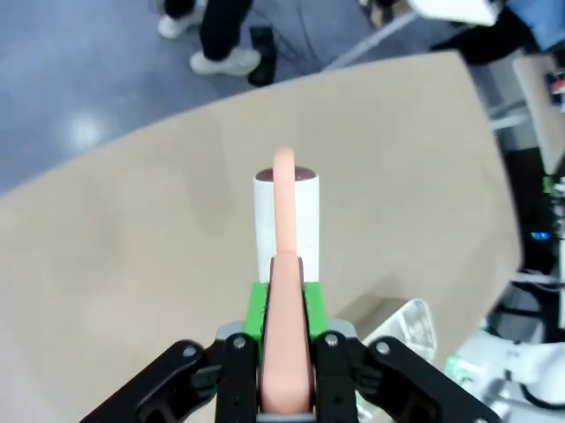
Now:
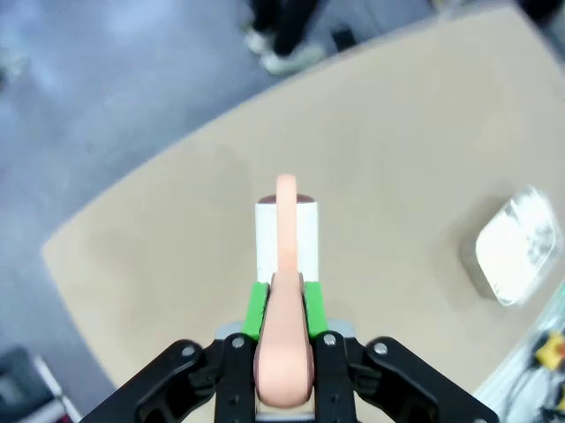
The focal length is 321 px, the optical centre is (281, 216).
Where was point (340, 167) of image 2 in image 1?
[192, 255]
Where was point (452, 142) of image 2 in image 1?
[341, 232]
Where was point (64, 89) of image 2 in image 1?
out of view
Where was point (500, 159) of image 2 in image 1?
[394, 254]
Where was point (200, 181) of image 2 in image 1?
[28, 247]
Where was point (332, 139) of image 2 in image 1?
[190, 217]
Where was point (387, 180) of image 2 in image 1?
[248, 275]
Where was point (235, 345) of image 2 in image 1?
on the gripper
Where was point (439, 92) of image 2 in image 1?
[343, 167]
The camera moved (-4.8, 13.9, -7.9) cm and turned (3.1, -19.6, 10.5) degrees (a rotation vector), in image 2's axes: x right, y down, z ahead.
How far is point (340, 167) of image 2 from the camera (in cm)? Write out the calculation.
Match in image 1: (192, 255)
Lens distortion: small
With the camera's turn undone = (192, 255) rotated by (-3.1, 19.6, -10.5) degrees = (313, 277)
Disparity in y = 277 - 167 = 110 px
Pixels from centre = 277 - 216 = 61 px
Depth = (focal length · move down - pixels from centre · move ahead) / disparity = (321 · 13.9 - 61 · (-7.9)) / 110 = (4461.9 - (-481.9)) / 110 = 4943.8 / 110 = 44.9 cm
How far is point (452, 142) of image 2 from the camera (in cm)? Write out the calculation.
Match in image 1: (341, 232)
Lens distortion: too large to triangulate
Depth by eye ≈ 46.8 cm
